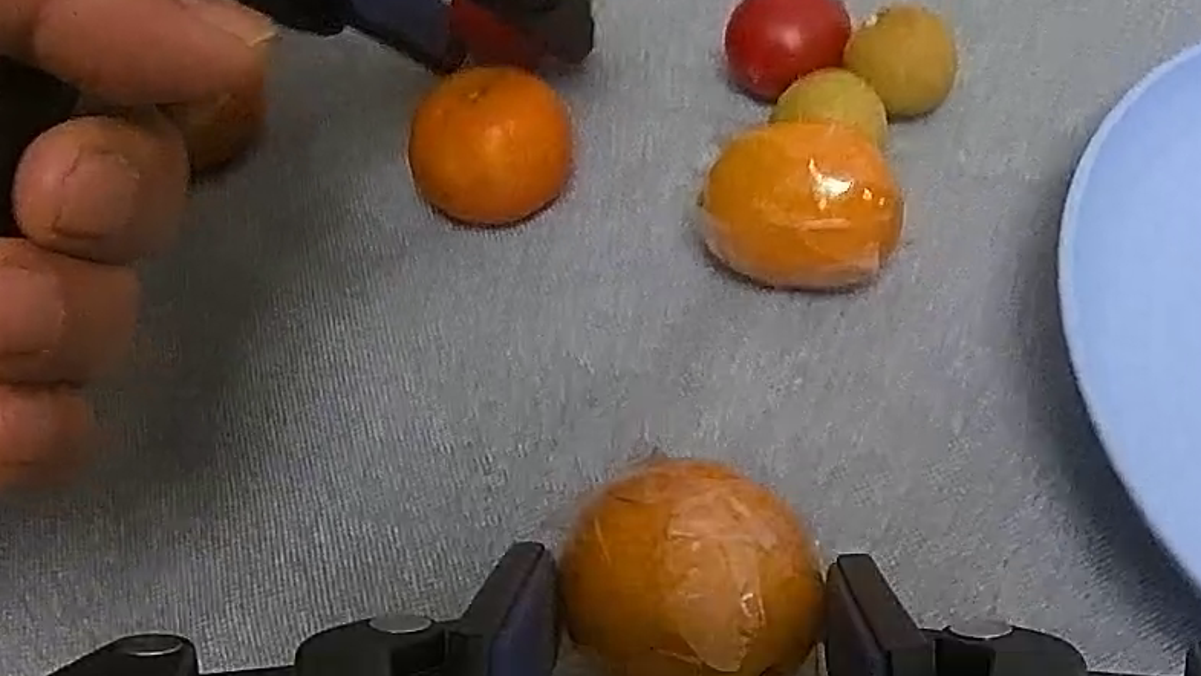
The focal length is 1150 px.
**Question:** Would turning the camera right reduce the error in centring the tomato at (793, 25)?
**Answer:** Yes

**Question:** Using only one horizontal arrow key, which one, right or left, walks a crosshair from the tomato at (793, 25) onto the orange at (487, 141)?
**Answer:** Left

